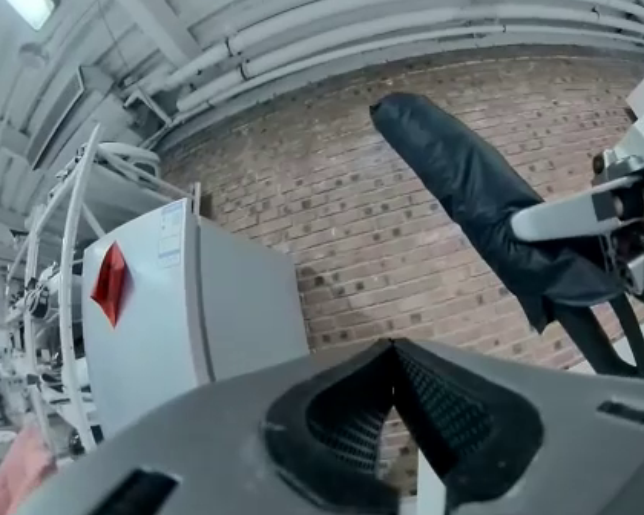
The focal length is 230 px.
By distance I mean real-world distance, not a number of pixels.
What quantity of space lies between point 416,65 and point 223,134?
1.262 meters

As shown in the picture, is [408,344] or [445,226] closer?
[408,344]

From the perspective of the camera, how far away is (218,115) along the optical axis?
4.629ft

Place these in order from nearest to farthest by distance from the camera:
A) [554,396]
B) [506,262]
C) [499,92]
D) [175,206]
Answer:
[554,396] < [506,262] < [175,206] < [499,92]

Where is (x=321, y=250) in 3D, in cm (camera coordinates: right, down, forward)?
(-0.5, -2.9, 100.1)

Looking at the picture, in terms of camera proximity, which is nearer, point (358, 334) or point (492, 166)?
point (492, 166)

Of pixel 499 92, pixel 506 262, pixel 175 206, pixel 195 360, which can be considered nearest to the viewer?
pixel 506 262

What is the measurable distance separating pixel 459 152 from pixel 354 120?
42.23 inches

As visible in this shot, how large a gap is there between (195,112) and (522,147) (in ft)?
6.072

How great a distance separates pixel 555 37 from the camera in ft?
1.939

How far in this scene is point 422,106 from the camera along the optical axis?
0.176 meters

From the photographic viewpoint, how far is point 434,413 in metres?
0.073

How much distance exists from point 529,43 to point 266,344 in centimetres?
219.6

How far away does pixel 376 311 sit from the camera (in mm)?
887

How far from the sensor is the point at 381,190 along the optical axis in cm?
93.9

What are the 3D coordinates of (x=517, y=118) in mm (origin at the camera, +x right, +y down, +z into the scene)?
(928, -678, 732)

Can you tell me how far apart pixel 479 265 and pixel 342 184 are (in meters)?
0.684

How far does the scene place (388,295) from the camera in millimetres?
878

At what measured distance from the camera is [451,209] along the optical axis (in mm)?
171

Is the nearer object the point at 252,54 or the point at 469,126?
the point at 469,126

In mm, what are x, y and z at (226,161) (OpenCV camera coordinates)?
(-581, -538, 1291)

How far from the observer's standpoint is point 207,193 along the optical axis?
1.298m

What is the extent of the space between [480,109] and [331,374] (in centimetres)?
130.1
